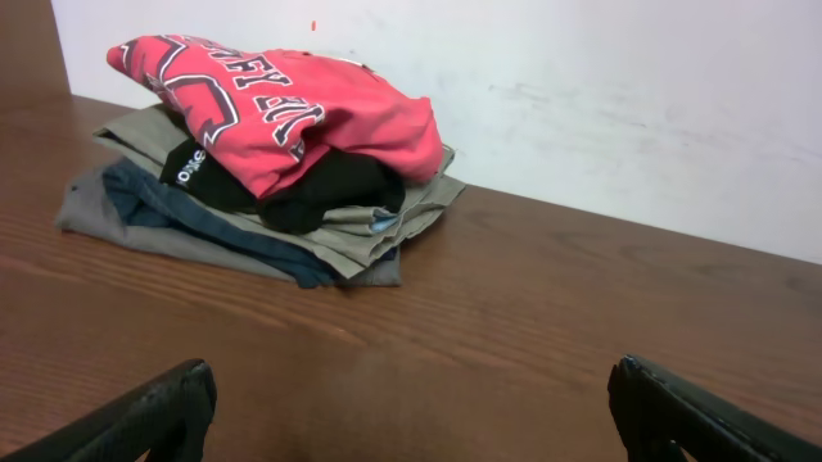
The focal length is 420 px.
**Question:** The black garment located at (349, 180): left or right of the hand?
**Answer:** Left.

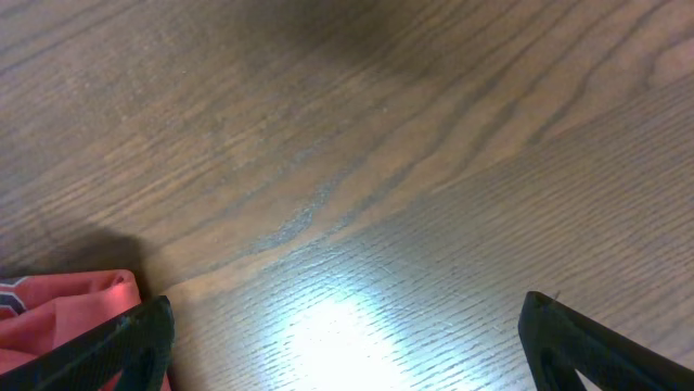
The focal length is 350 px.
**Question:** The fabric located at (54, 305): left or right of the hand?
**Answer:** Left.

